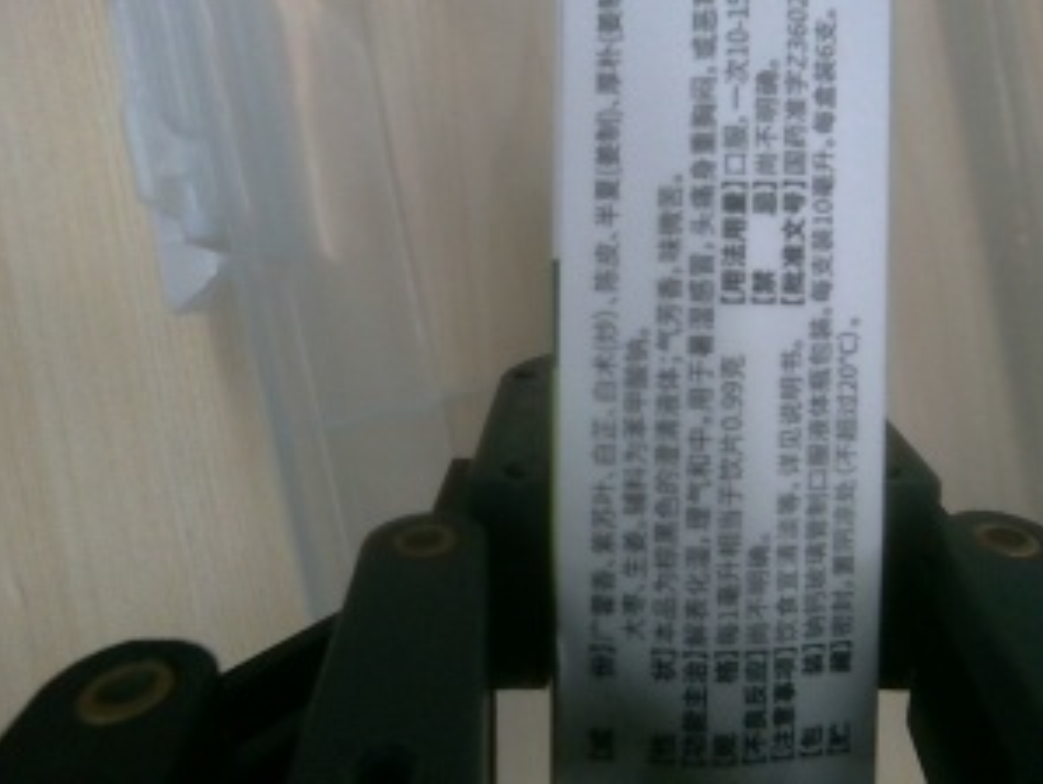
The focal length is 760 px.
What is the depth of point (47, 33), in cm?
20.6
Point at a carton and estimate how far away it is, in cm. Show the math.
Position in the image: (715, 348)
Opposite edges: (558, 362), (880, 365)
Apparent size = √((880 - 558)² + (365 - 362)²) = 322 px
Physical size ≈ 3.1 cm
Distance = focal length × physical size / apparent size = 760 × 3.1 / 322 = 7.3 cm
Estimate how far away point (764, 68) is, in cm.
6.9
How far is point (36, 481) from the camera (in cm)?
20.8
